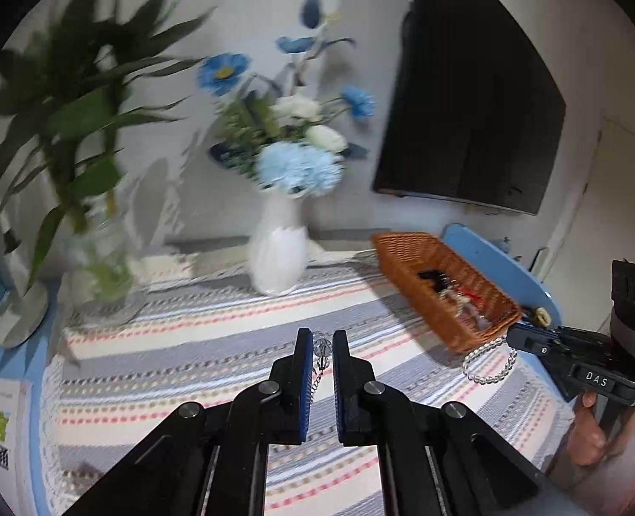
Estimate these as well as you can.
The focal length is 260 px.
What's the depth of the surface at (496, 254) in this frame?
About 21.5 inches from the camera.
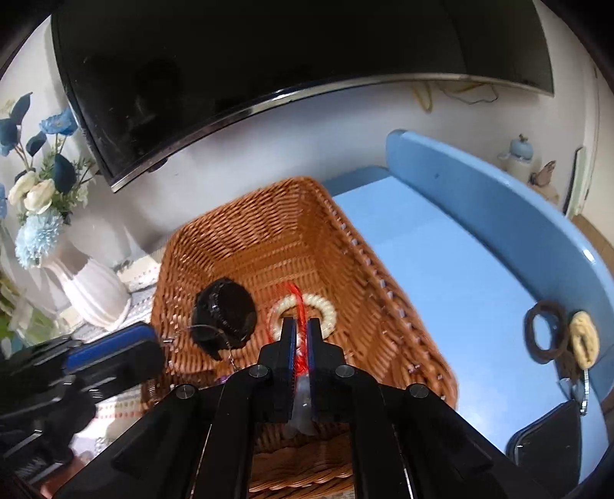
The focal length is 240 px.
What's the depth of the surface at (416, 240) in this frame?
About 9.4 inches from the camera.
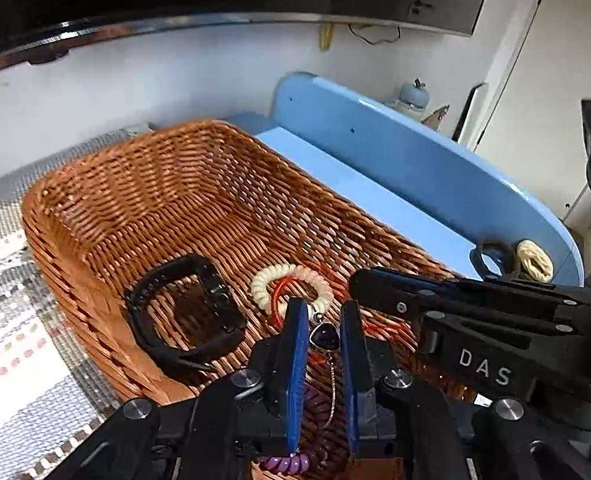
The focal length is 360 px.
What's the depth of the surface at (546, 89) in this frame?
About 65.0 inches from the camera.
